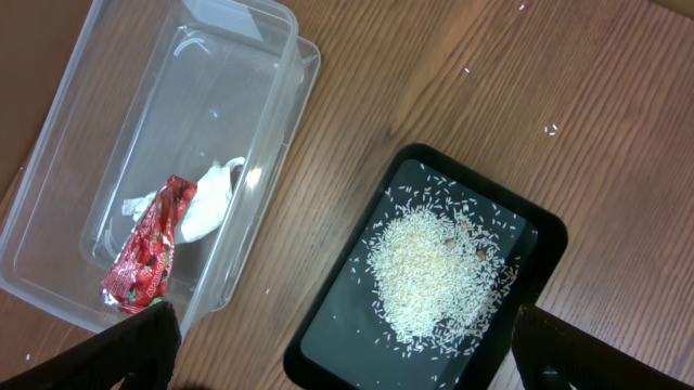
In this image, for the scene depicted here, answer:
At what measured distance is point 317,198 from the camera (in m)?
0.392

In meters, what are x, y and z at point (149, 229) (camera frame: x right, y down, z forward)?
(-0.186, 0.034, 0.334)

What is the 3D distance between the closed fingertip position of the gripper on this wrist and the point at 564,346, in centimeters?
5.1

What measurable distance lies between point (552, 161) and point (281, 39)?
0.312m

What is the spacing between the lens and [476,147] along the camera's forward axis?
1.254 feet

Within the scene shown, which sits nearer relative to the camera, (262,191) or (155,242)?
(155,242)

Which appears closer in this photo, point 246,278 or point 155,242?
point 155,242

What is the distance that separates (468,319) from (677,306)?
0.213 meters

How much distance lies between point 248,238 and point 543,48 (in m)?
0.386

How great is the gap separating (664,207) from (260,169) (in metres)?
0.424

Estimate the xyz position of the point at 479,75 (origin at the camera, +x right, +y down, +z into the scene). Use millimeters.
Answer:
(149, -130, 385)

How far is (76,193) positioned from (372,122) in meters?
0.321

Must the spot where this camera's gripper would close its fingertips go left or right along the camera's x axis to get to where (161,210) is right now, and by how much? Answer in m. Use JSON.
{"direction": "left", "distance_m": 0.176}

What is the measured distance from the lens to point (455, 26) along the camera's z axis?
38.9 centimetres

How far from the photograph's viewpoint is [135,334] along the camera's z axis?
76mm

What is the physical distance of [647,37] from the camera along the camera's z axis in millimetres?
374

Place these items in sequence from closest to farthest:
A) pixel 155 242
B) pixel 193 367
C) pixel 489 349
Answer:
pixel 155 242 → pixel 489 349 → pixel 193 367

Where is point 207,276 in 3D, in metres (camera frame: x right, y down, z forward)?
(-0.118, 0.072, 0.302)

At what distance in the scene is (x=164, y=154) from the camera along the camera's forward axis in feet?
1.318

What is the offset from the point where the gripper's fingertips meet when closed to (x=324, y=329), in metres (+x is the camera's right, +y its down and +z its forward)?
(-0.021, 0.115, 0.289)

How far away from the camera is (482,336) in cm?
37.2

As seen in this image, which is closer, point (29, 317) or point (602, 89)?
point (602, 89)

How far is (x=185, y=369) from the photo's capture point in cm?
39.5

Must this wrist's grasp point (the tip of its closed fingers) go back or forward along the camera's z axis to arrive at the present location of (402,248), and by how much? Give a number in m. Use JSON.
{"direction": "forward", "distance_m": 0.286}

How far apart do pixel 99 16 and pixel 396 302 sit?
398 mm

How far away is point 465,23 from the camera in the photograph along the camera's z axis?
388 mm

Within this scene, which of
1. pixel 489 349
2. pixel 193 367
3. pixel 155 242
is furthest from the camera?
pixel 193 367
